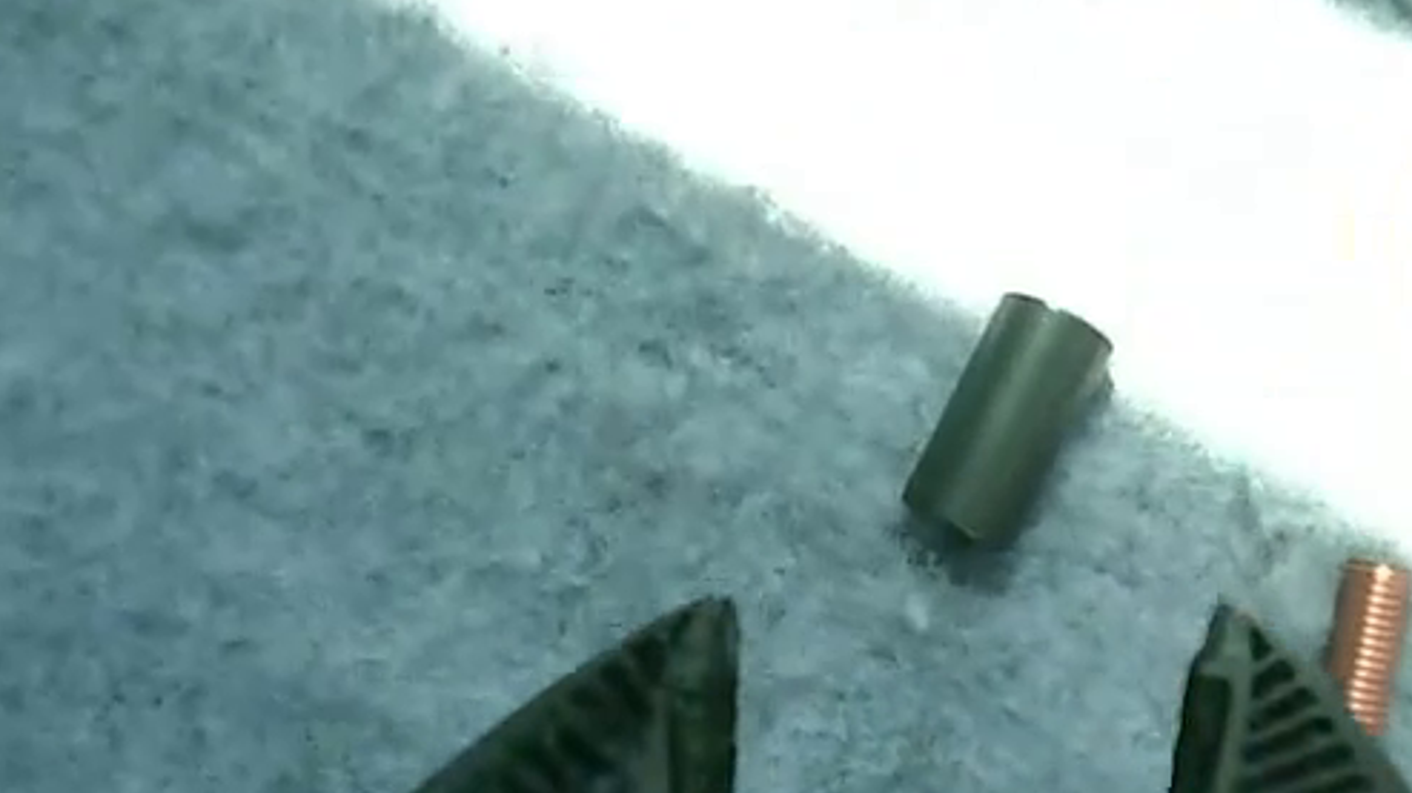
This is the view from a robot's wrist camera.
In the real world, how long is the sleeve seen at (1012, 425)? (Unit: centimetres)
Approximately 3 centimetres.
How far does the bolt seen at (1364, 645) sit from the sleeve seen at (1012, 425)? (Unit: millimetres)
Approximately 57 millimetres.
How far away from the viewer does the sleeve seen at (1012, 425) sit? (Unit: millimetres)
Approximately 177 millimetres.
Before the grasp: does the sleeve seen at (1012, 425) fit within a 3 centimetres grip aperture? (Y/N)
Y.
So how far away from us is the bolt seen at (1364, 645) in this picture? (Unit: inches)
Approximately 7 inches.
